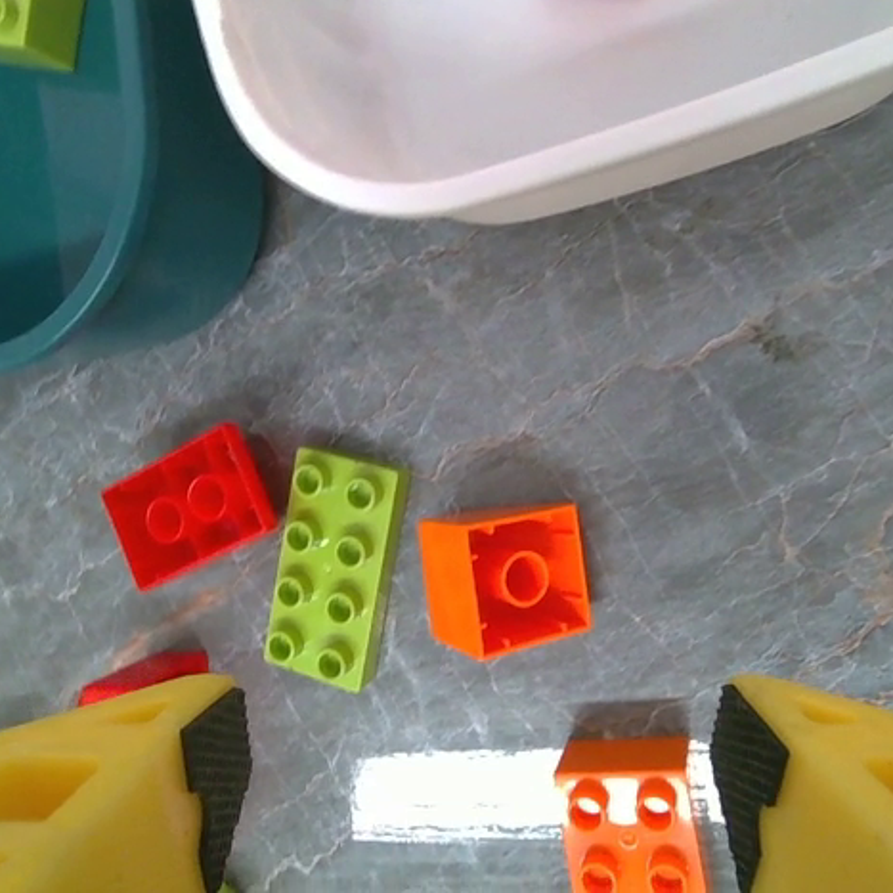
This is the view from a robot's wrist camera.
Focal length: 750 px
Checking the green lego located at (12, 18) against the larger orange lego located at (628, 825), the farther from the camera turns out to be the green lego.
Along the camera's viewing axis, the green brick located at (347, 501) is 0.201 meters out.
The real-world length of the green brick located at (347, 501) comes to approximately 0.061 meters.
